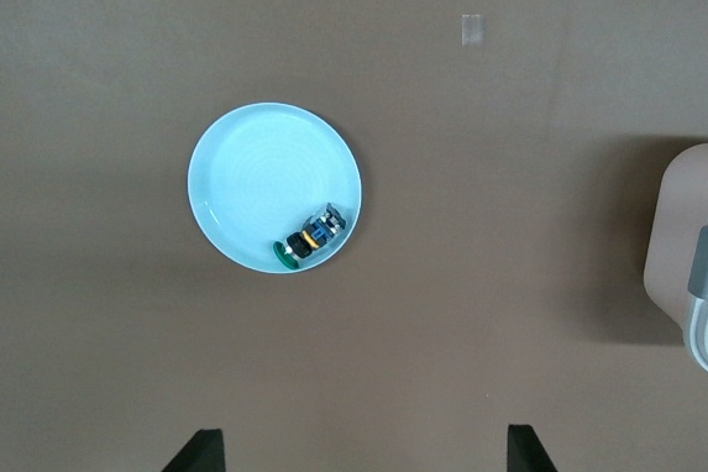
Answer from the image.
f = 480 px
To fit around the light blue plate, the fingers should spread 18.6 centimeters.
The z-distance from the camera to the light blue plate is 52.5 centimeters.
